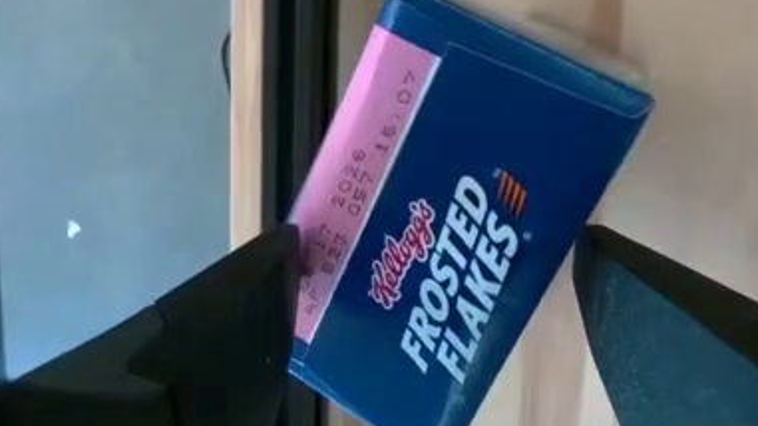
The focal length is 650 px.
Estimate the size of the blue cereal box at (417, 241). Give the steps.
Physical size: about 7.0 cm
Endpoints: (333, 399), (527, 38)
Size in the image = sqrt((527 - 333)^2 + (399 - 38)^2) = 410 px
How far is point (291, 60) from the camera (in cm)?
22.2
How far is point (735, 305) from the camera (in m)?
0.076
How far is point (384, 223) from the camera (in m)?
0.107
